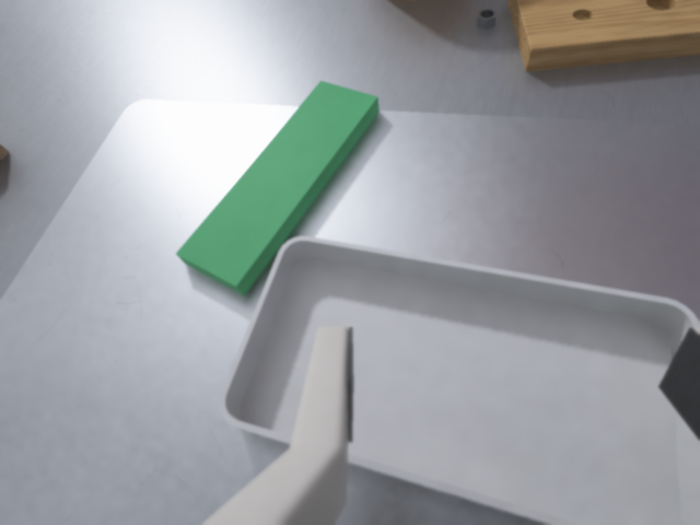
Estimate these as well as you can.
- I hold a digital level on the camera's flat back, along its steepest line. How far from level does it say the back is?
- approximately 30°
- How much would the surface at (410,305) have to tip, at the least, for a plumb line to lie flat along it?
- approximately 90°
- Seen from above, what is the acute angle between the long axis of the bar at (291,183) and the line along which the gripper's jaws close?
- approximately 60°
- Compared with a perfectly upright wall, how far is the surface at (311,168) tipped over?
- approximately 90°
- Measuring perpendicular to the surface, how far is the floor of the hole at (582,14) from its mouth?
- approximately 0.3 centimetres
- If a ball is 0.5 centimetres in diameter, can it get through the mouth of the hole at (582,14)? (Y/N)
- Y
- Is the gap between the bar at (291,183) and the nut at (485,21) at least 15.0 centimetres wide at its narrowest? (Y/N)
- N
